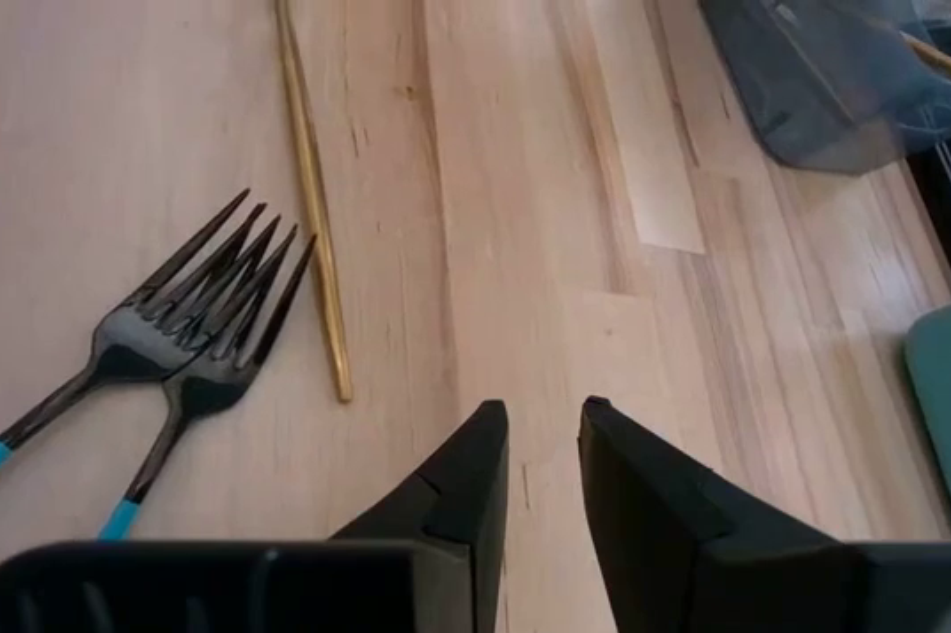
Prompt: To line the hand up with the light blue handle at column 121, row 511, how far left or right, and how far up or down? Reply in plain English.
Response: The move is 0.094 m to the left and 0.028 m down.

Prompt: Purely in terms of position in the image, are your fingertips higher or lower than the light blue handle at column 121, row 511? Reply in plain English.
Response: In the image, the fingertips appear higher than the light blue handle at column 121, row 511.

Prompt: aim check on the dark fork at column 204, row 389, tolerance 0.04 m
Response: No

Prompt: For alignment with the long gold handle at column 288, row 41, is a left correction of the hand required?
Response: Yes

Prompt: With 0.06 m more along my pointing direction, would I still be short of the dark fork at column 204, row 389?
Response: No

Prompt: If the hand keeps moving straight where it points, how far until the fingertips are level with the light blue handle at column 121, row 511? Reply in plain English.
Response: 0.008 m or so.

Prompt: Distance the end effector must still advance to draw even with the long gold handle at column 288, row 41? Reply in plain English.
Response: Approx. 0.124 m.

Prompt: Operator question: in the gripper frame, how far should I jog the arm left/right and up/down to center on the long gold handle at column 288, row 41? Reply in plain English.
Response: Aligning the claw with the long gold handle at column 288, row 41 in the gripper's own frame takes 0.083 m to the left and 0.077 m up.

